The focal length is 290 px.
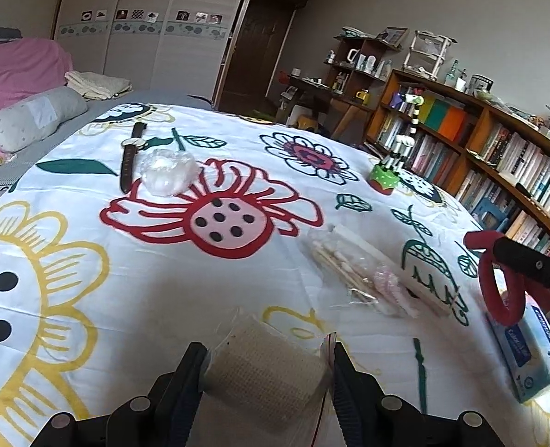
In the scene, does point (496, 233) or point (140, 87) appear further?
point (140, 87)

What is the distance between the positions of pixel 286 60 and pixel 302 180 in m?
4.81

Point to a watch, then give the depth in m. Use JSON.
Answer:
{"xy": [130, 157], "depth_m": 0.256}

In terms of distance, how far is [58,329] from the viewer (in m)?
0.12

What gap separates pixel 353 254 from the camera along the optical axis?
22.2 centimetres

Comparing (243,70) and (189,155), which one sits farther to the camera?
(243,70)

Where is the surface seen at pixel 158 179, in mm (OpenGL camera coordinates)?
(-99, 41, -230)

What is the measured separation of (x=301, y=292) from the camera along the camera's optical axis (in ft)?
0.65

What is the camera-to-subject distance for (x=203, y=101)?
2.12 meters

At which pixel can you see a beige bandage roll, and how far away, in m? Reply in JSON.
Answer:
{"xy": [266, 378], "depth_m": 0.088}

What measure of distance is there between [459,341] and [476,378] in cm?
4.0

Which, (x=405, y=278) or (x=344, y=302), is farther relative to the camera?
(x=405, y=278)

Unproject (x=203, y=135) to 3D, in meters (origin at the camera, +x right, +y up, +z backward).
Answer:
(-0.099, 0.128, -0.383)

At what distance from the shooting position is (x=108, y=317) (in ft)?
0.44

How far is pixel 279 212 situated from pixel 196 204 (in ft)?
0.25

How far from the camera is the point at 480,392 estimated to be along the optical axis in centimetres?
16.5

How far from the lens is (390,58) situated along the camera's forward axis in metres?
1.80

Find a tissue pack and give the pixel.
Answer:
[530, 355]

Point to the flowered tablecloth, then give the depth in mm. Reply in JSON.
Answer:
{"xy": [34, 319], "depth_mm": 115}

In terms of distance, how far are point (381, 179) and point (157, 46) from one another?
3485 mm

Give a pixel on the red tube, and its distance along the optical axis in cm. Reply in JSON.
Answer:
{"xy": [497, 290], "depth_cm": 16.6}

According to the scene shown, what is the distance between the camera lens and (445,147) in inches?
48.70
